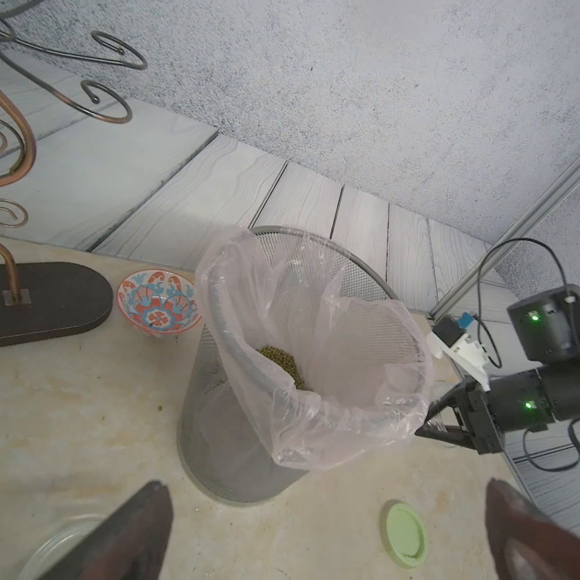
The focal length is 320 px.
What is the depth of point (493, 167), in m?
0.690
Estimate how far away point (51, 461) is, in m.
0.356
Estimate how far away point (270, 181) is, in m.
0.580
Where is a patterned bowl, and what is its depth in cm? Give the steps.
Pixel: (158, 311)
Endpoints: (149, 268), (163, 337)
Size in pixels = √((163 − 149)² + (337 − 268)²) = 70 px
Physical size ≈ 10.7 cm
Distance from the camera = focal length × physical size ÷ size in pixels = 320 × 10.7 ÷ 70 = 48.9 cm
